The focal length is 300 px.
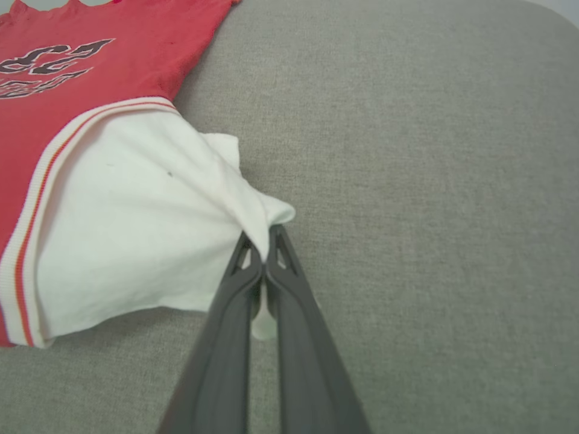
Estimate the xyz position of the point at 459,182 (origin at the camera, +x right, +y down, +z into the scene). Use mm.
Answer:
(101, -21, 186)

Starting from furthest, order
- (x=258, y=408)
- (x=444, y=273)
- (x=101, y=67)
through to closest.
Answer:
(x=101, y=67) > (x=444, y=273) > (x=258, y=408)

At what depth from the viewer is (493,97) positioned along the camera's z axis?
0.228 meters

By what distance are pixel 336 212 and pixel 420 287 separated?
0.058 meters

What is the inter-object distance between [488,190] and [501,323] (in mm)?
77

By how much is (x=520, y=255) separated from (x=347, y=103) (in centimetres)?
14.2

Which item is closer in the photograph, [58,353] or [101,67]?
[58,353]

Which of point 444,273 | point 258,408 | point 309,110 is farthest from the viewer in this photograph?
point 309,110

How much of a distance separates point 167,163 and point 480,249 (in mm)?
167

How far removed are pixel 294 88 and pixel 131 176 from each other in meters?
0.148

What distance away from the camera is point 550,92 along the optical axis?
23.6 cm

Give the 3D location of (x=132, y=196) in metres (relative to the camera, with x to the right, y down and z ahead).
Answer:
(-0.073, -0.010, 0.130)

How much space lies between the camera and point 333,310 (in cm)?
14.9

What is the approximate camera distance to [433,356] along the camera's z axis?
0.141 metres

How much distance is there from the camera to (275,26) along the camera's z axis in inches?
11.39

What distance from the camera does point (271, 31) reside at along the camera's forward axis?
0.922ft

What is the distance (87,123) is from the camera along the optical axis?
0.141m

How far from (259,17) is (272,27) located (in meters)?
0.032

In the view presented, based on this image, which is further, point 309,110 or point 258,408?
point 309,110

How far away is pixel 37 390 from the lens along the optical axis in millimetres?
132

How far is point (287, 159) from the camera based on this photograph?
0.191m

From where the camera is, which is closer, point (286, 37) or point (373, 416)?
point (373, 416)

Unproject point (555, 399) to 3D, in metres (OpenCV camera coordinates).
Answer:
(0.117, 0.081, 0.135)
